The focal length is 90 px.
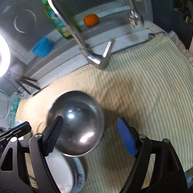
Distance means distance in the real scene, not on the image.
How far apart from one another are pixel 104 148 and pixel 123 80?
18.2cm

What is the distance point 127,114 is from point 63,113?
0.511 feet

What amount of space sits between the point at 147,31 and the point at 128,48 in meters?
0.180

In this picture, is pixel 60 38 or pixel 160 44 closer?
pixel 160 44

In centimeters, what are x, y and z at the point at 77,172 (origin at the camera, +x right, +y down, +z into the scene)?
(-4.1, 18.5, 16.2)

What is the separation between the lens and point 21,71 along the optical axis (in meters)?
0.440

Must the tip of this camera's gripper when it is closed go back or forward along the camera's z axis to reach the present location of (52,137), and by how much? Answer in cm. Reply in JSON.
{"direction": "back", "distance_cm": 5.6}

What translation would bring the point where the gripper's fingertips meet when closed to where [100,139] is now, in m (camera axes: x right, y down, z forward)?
(0.016, 0.040, 0.015)

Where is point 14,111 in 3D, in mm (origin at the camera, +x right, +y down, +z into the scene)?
(-592, 115, 462)

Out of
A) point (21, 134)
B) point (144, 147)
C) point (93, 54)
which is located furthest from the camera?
point (93, 54)

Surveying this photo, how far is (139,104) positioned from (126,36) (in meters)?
0.333

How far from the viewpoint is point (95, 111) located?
19.2 centimetres

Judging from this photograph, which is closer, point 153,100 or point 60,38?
point 153,100

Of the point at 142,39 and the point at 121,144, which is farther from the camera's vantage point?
the point at 142,39

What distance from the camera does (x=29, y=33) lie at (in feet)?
1.055

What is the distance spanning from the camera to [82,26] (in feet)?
1.196

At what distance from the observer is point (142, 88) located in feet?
0.699

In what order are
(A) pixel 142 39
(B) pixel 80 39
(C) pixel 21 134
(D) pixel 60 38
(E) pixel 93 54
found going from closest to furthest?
(C) pixel 21 134 → (B) pixel 80 39 → (E) pixel 93 54 → (A) pixel 142 39 → (D) pixel 60 38

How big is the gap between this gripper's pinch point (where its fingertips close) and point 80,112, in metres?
0.080

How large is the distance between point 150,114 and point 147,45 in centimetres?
22.8

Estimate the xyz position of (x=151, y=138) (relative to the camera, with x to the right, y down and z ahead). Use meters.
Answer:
(0.127, 0.097, 0.166)

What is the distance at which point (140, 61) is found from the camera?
23.7 cm

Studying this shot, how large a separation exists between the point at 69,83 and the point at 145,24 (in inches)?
18.36

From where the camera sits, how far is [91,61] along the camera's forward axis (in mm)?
273

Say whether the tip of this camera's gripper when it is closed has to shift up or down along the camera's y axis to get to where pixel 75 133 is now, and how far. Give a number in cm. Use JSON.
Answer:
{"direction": "down", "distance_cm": 5.3}

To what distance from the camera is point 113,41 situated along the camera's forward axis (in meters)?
0.215

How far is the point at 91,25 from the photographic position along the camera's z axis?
0.327 m
